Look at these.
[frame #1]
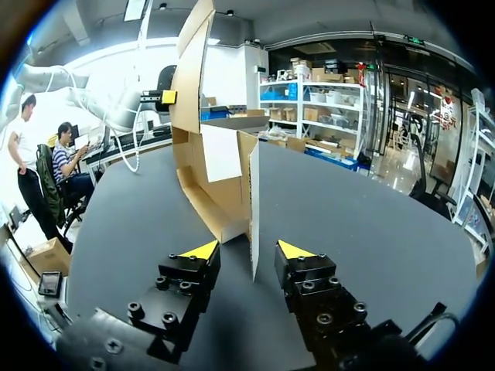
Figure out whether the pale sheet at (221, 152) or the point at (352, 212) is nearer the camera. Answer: pale sheet at (221, 152)
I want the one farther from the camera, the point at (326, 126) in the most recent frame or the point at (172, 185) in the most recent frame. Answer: point at (326, 126) in the most recent frame
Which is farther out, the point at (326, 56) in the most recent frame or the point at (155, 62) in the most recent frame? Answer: point at (326, 56) in the most recent frame
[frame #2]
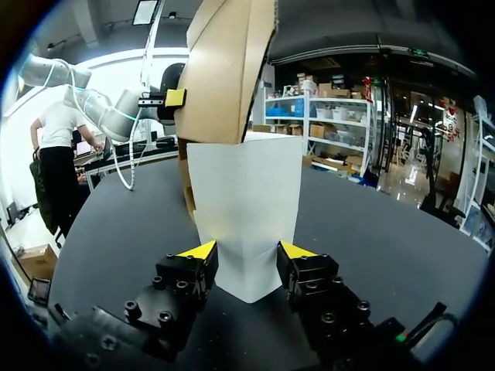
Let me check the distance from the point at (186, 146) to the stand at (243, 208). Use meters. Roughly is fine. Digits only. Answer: 0.2
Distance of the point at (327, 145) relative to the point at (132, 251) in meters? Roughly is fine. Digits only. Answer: 3.2
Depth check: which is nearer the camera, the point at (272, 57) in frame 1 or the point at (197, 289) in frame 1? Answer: point at (197, 289) in frame 1
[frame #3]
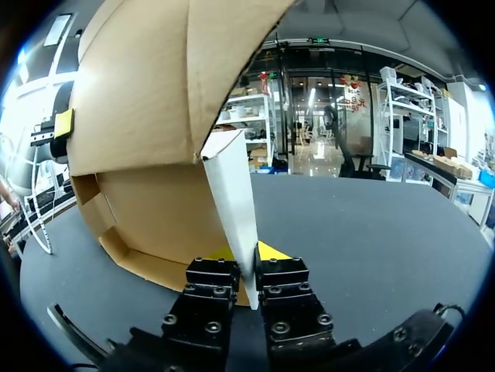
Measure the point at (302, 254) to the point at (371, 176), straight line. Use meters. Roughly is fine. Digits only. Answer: 1.4
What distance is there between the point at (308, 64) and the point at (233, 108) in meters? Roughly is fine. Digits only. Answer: 2.0
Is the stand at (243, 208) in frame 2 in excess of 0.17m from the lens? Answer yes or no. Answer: no
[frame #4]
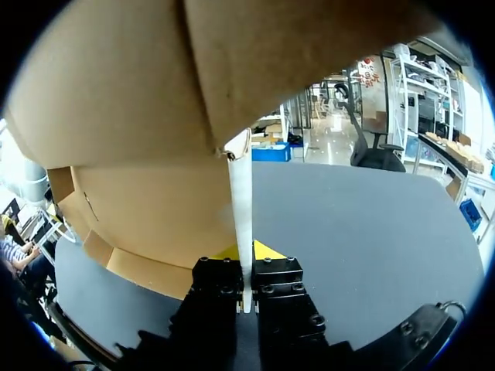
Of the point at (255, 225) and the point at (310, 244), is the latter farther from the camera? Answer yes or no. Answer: no
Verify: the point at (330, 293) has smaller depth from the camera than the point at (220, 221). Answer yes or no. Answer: no
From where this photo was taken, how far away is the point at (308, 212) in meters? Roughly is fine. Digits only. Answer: 0.3
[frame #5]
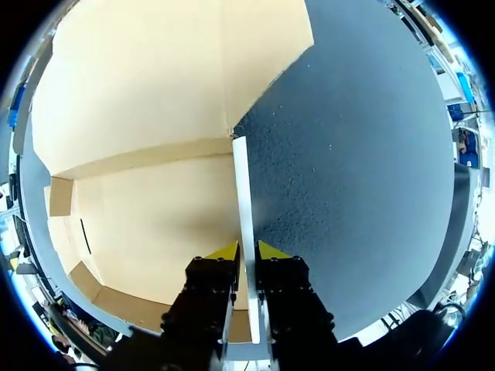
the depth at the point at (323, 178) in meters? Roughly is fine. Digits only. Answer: 0.1
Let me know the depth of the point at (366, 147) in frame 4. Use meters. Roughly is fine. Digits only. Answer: 1.1
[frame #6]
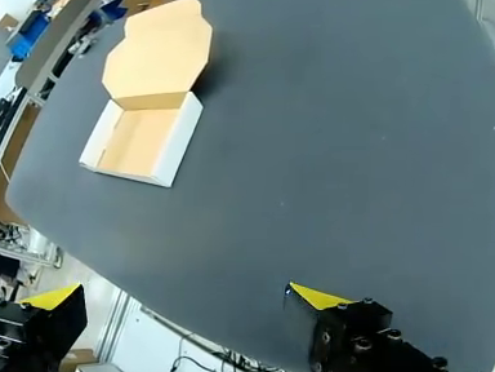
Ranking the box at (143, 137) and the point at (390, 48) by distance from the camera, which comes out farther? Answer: box at (143, 137)
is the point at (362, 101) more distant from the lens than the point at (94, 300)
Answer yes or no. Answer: no
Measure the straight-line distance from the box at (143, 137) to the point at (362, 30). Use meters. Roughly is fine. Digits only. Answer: 0.4
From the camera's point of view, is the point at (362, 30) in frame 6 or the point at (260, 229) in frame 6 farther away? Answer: point at (362, 30) in frame 6
